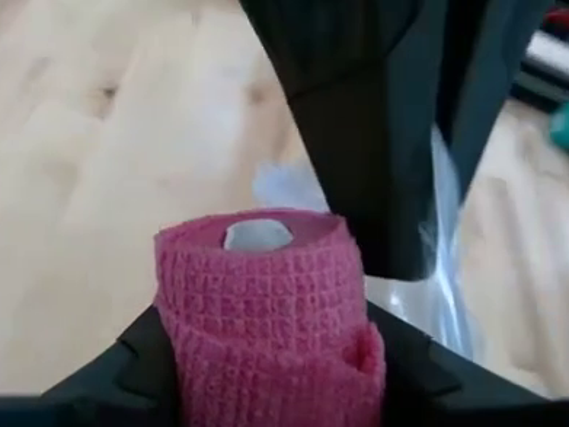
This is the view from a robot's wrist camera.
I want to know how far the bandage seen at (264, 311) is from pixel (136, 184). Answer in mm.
228
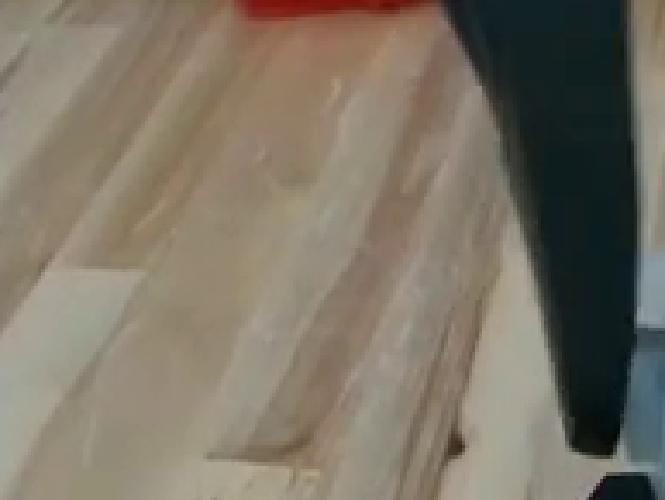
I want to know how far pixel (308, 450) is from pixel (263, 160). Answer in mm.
158
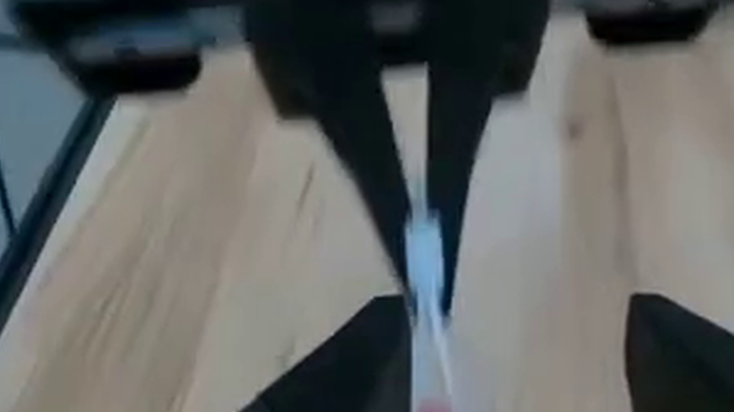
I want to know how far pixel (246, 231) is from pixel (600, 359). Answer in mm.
197
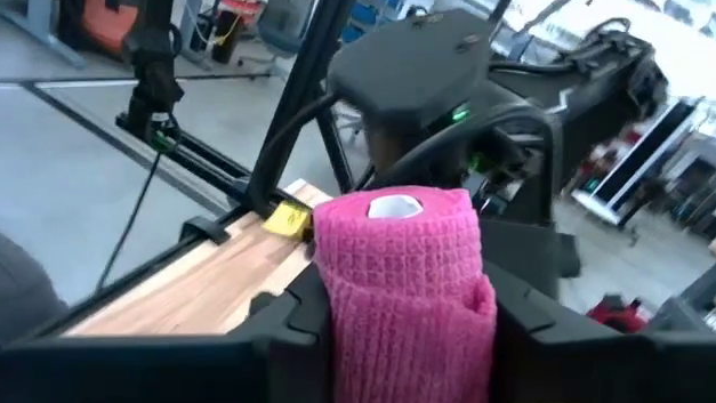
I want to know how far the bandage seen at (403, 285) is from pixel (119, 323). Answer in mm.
383
